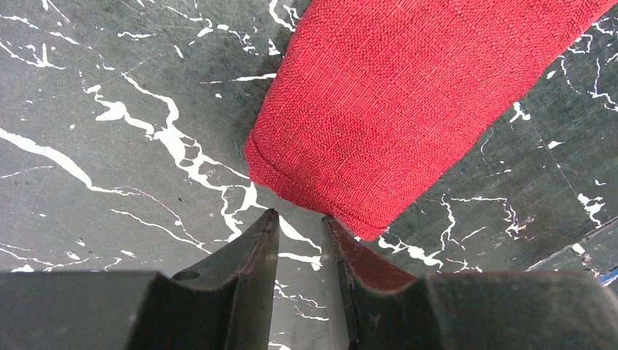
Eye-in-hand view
Question: How much farther forward along the approach axis is the red cloth near [404, 71] than the fingertips in millimeters? A rough figure will do.
Answer: 14 millimetres

Question: How far across, left or right, is the red cloth near [404, 71] from the jaws in millimeters? A rough figure will do.
Answer: right 37 millimetres

